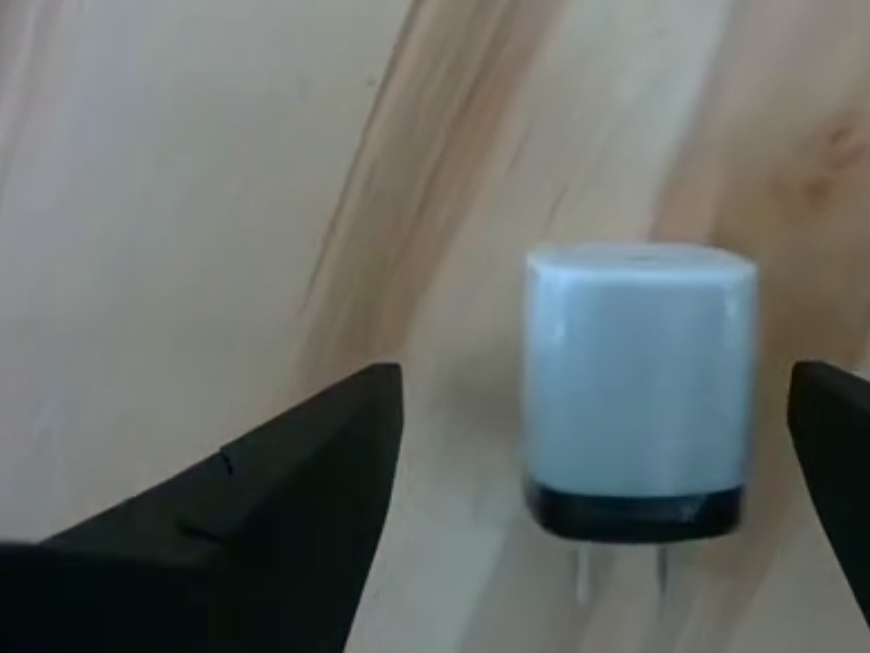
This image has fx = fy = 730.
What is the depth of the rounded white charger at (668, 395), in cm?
9.0
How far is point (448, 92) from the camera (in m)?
0.107
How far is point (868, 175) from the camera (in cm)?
11.2
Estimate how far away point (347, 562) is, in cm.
8.3
